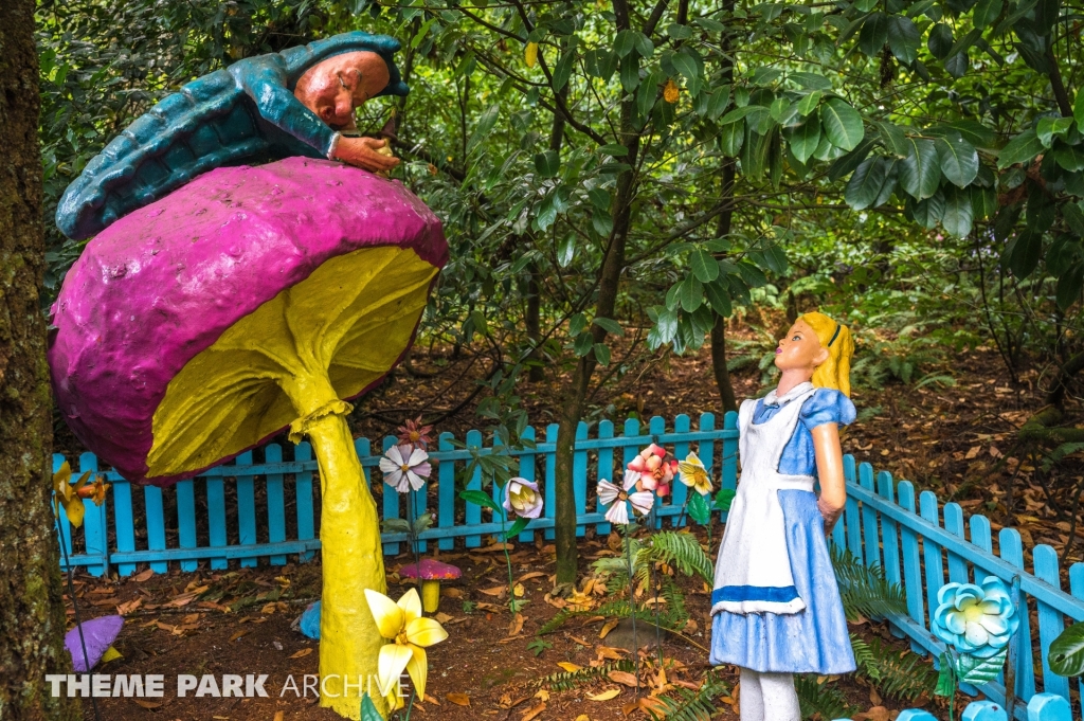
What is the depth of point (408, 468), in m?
3.92
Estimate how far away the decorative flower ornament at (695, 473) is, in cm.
341.8
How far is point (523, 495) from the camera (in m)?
3.84
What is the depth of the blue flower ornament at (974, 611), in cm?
231.8
